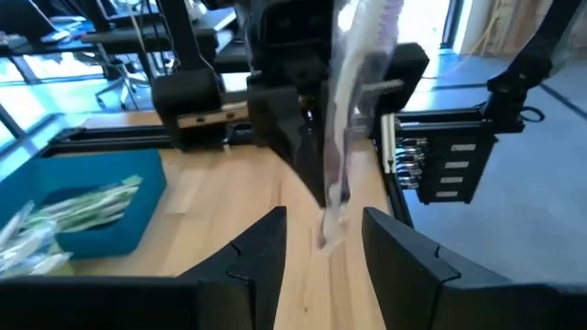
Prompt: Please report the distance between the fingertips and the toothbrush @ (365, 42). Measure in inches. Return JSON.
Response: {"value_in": 3}

